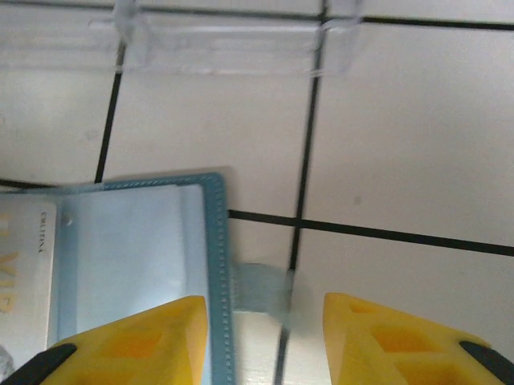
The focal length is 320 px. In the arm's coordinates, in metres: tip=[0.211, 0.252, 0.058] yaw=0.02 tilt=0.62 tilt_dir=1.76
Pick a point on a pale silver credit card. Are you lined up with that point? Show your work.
Pale silver credit card: at (27, 218)
Where the gripper would land if lowered straight down: (276, 289)
Error right in the picture ≈ -0.114 m
Error up in the picture ≈ 0.034 m
Picture right, in the arm's axes = (cos(yaw), sin(yaw)) = (cos(0.02), sin(0.02)) = (1.000, 0.020)
Picture up, in the arm's axes = (-sin(yaw), cos(yaw)) = (-0.020, 1.000)
Move = error right × picture right + error up × picture up = -0.114 × (1.000, 0.020) + 0.034 × (-0.020, 1.000) = (-0.115, 0.032) m
Goal = tip + move = (0.211, 0.252) + (-0.115, 0.032) = (0.096, 0.284) m
Length of the move = √((-0.115)² + 0.032²) = 0.119 m
Lined up (within 0.02 m)? 0.119 ≥ 0.02, so no
